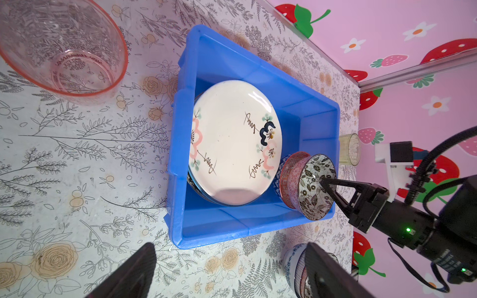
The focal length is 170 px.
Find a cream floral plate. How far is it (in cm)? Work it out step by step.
Pixel: (229, 144)
Endpoints: (230, 204), (241, 81)
Size in pixels = √((241 - 230)² + (204 - 81)²) = 123 px
True size ≈ 19.9 cm
Depth = focal length · true size / size in pixels = 170 · 19.9 / 123 = 27.5 cm
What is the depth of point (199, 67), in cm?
25.7
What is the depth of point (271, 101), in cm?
36.8
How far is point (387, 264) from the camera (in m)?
0.63
